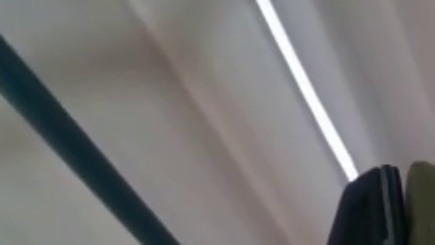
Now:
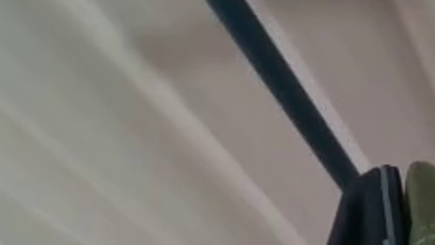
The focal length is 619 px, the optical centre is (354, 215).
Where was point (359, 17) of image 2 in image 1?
[140, 94]
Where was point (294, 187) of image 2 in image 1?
out of view
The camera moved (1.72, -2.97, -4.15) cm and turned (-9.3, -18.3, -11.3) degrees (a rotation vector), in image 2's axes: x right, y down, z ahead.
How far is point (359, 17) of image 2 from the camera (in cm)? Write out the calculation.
Match in image 1: (140, 94)
Lens distortion: small
With the camera's turn undone = (140, 94) rotated by (9.3, 18.3, 11.3) degrees = (377, -27)
Disparity in y = -27 - 17 = -44 px
Pixels from centre = -27 - 215 = -242 px
Depth = (focal length * move down - pixels from centre * move ahead) / disparity = (619 * (-2.97) - (-242) * (-4.15)) / (-44) = (-1838.43 - 1004.3) / (-44) = -2842.73 / (-44) = 64.6 cm
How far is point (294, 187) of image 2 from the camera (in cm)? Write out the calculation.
Match in image 1: out of view, so can't triangulate
Estimated depth: about 87.4 cm
